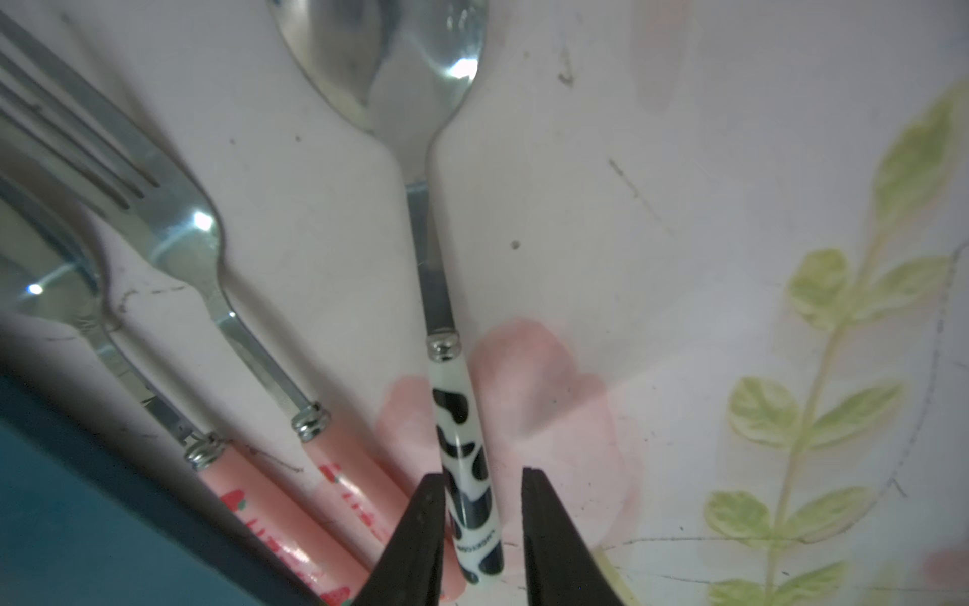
Operator: For alignment with the steel spoon @ [437, 294], how much vertical motion in the tool frame does the gripper need? [m] Reply in plain English.
Robot: The up/down offset of the steel spoon @ [437, 294] from the tool axis, in the end effector's frame, is 0.050 m up.
Operator: How far vertically does the pink-handled fork @ [251, 342] sit from the gripper's forward line, in the gripper's own frame? [m] Reply in plain English.
Robot: The up/down move of the end effector in its own frame that lines it up with the pink-handled fork @ [251, 342] is 0.037 m up.
Operator: Quick one: lateral offset from the jaws to the pink-handled fork @ [251, 342]? [m] Reply in plain English.
Robot: The side offset from the fingertips to the pink-handled fork @ [251, 342] works out to 0.062 m to the left.
Operator: Horizontal alignment with the steel spoon @ [437, 294] requires moving which way, left or right? Reply in plain English.
Robot: Horizontally, the steel spoon @ [437, 294] is offset from the gripper to the left.
Operator: Could you estimate how far the steel spoon @ [437, 294] is from the camera? [m] Reply in plain English.
Robot: The camera depth at the steel spoon @ [437, 294] is 0.087 m.
